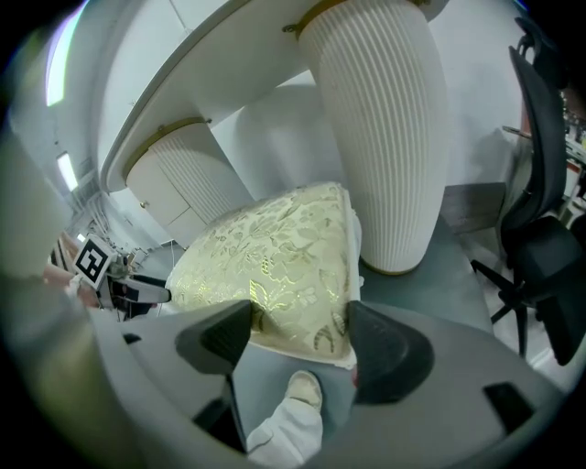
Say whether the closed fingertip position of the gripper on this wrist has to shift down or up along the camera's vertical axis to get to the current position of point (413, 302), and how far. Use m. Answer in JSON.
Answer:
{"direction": "down", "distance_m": 0.185}

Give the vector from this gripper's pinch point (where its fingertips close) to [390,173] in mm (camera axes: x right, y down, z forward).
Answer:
(192, -168, 124)

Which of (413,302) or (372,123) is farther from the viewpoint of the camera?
(413,302)

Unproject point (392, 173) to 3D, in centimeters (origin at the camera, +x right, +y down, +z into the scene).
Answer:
(18.8, -11.5, 22.9)

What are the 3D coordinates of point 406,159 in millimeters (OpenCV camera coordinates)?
(201, -132, 197)

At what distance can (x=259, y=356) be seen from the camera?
0.421 m

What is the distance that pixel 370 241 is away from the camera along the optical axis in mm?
407

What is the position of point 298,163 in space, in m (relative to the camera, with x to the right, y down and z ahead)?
(0.011, -0.362, 0.688)

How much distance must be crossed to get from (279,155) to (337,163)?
304 mm

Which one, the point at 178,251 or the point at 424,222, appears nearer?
the point at 424,222

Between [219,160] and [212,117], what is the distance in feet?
0.786

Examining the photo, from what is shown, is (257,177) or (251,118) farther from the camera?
(257,177)

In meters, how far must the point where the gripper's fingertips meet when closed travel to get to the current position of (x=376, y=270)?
0.492

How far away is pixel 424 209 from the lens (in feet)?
0.826

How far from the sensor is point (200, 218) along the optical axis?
40.7cm

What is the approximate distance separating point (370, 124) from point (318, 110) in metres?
0.455

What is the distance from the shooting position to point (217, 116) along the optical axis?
0.451 meters

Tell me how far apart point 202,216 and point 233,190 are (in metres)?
0.151

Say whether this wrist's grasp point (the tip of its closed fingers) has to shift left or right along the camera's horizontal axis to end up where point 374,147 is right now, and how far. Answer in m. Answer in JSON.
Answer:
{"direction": "right", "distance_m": 0.154}

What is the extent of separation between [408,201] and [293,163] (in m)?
0.596

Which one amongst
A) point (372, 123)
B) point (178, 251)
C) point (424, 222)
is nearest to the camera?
point (372, 123)

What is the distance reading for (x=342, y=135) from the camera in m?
0.257

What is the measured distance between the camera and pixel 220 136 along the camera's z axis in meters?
0.632

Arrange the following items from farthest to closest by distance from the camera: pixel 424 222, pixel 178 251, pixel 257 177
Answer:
pixel 178 251 > pixel 257 177 > pixel 424 222

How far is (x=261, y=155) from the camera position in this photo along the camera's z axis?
687mm

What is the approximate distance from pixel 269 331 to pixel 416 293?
0.533 m

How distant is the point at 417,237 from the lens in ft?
1.018
